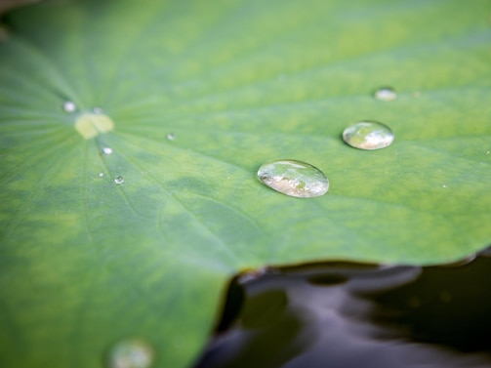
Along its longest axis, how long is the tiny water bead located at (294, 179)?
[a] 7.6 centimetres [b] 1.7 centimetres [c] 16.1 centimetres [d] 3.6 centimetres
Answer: b
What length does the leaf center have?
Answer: 1.0 centimetres
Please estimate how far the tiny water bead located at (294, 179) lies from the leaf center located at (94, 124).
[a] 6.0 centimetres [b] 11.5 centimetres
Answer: a
